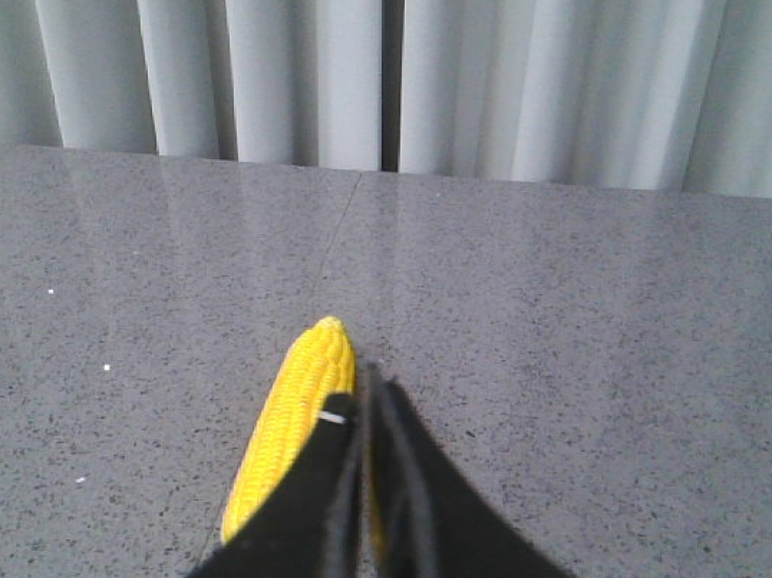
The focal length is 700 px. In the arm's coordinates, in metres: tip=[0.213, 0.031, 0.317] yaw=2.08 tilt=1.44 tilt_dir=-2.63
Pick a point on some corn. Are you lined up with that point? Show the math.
Corn: pixel (319, 366)
Where the gripper would land if lowered vertically: below the picture
Offset right in the picture ≈ -0.030 m
Offset up in the picture ≈ 0.224 m
Picture right, in the arm's axes = (cos(yaw), sin(yaw)) = (cos(2.08), sin(2.08)) = (-0.487, 0.873)
Picture up, in the arm's axes = (-sin(yaw), cos(yaw)) = (-0.873, -0.487)
Move = offset right · picture right + offset up · picture up = -0.030 · (-0.487, 0.873) + 0.224 · (-0.873, -0.487) = (-0.181, -0.135) m
Goal = tip + move = (0.213, 0.031) + (-0.181, -0.135) = (0.032, -0.104) m
Length of the move = √((-0.181)² + (-0.135)²) = 0.226 m
Lined up (within 0.02 m)? 0.226 ≥ 0.02, so no
